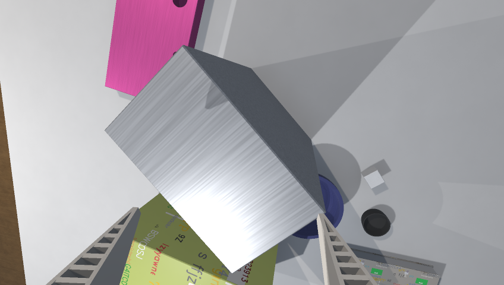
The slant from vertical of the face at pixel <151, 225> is 0°.
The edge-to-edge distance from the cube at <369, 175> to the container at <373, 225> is 4 cm.
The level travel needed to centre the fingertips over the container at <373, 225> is 19 cm.
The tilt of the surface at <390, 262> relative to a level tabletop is 86°.
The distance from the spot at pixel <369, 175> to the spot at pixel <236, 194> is 24 cm.
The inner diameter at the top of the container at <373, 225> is 3 cm.
